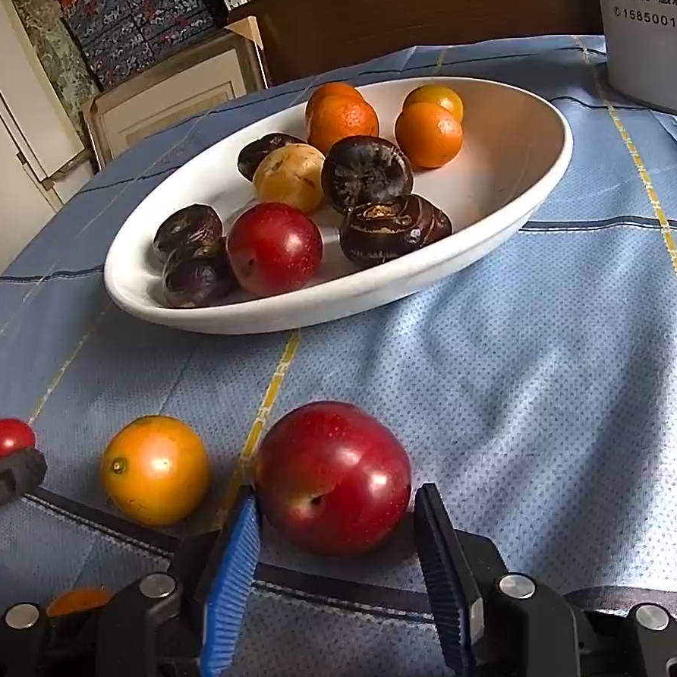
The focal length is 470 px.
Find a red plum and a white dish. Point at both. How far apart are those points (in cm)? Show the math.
Red plum: pixel (334, 477), depth ≈ 10.8 cm
White dish: pixel (520, 198), depth ≈ 14.3 cm
Offset in the image plane ≈ 10.5 cm
Depth offset = 14.3 − 10.8 = 3.5 cm
Total distance = √(offset in the image plane² + depth offset²) = √(10.5² + 3.5²) = 11.1 cm
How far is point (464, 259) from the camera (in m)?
0.15
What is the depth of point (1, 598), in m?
0.15
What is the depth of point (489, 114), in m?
0.24
